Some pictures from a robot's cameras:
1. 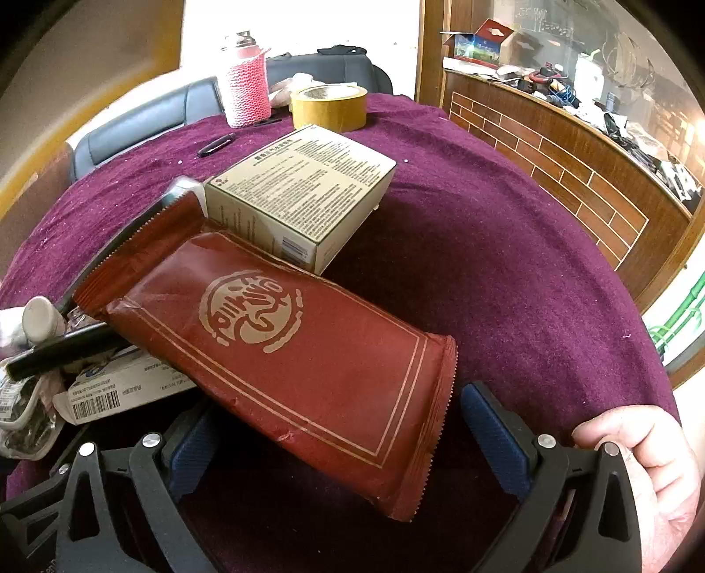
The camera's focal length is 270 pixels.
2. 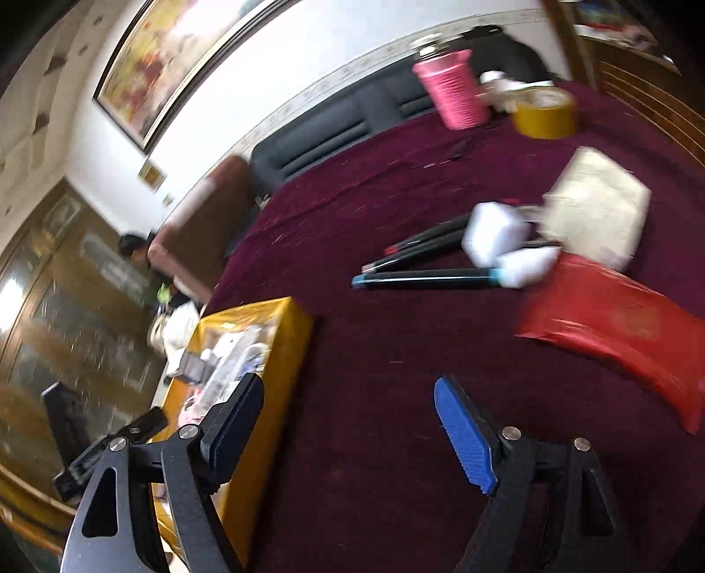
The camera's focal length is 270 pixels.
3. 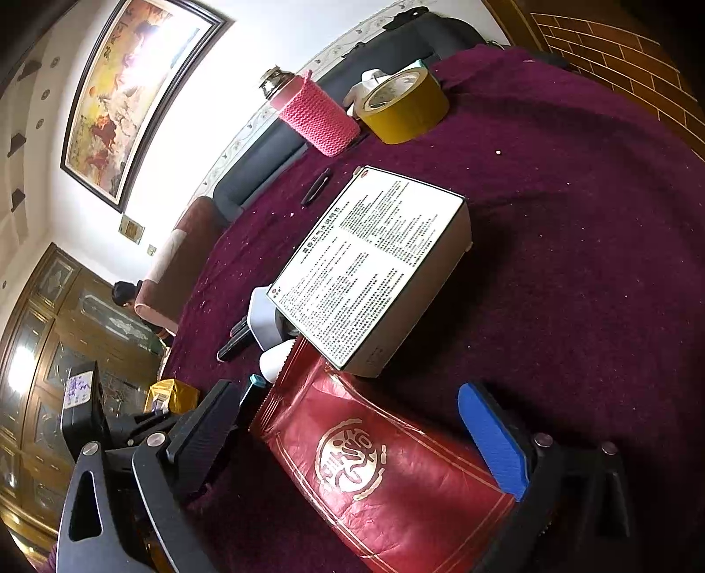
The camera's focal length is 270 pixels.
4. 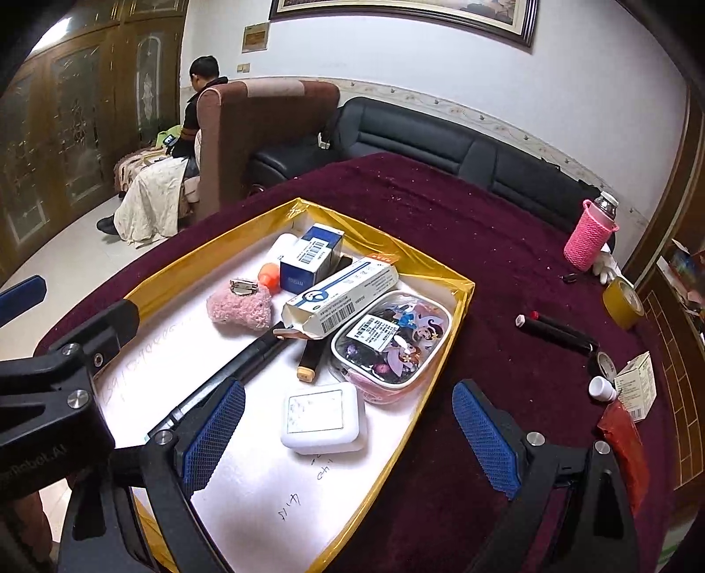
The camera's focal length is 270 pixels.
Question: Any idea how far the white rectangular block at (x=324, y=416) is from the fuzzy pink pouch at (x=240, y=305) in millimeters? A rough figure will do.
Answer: 113 millimeters

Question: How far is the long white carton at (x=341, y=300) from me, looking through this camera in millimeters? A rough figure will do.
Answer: 205 millimeters

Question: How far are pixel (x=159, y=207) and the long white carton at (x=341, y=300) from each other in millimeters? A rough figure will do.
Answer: 1720 millimeters

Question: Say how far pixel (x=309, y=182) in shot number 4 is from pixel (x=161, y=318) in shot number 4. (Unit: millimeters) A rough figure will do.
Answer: 346 millimeters

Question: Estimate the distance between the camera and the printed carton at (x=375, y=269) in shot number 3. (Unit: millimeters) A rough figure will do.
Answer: 127 millimeters

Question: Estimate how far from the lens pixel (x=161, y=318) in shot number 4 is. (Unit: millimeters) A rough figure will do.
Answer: 204 millimeters

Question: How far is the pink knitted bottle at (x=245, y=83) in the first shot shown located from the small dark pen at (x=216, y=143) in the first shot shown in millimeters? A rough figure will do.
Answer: 124 millimeters

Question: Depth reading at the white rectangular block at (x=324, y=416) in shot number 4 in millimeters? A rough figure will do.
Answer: 145 millimeters

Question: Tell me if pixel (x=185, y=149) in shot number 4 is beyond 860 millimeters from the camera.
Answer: yes

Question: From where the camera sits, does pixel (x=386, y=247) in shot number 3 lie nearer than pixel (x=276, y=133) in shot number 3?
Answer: yes

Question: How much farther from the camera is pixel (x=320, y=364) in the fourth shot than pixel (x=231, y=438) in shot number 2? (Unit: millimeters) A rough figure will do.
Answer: 129 millimeters

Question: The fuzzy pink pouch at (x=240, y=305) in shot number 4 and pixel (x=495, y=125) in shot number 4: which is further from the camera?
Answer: pixel (x=495, y=125) in shot number 4

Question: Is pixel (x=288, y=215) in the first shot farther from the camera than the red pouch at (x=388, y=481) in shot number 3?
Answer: yes

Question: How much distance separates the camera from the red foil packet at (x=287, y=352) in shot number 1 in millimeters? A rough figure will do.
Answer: 91 millimeters

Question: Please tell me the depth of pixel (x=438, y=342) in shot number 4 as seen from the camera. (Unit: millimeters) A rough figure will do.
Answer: 197 millimeters

